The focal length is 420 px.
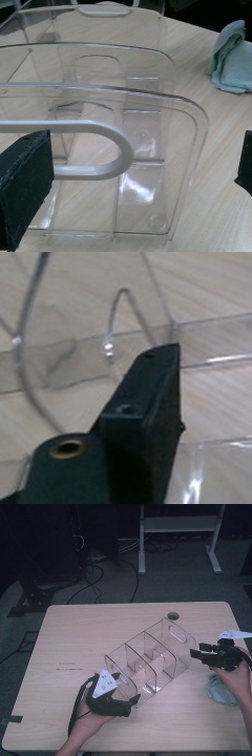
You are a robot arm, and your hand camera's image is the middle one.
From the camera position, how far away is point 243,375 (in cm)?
24.8

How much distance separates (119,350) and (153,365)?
8.28 inches

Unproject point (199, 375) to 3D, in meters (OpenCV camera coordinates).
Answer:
(0.047, -0.002, 0.262)

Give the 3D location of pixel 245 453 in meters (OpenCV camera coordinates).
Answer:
(0.063, 0.040, 0.216)

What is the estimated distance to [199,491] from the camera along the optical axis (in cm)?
21.5

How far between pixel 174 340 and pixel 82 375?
67mm

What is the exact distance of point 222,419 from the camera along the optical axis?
0.235m

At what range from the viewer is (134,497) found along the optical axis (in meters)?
0.077

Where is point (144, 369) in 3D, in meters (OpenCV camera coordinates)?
(0.004, -0.002, 0.091)

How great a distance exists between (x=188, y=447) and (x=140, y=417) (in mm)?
166

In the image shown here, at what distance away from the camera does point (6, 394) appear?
0.323 metres

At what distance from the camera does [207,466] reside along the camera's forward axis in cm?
22.2

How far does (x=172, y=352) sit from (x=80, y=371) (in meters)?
0.208

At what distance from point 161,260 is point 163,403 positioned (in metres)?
0.296

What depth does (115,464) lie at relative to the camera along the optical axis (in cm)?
7.6

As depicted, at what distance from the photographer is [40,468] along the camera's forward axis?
0.068 meters

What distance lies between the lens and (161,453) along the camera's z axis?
0.263ft
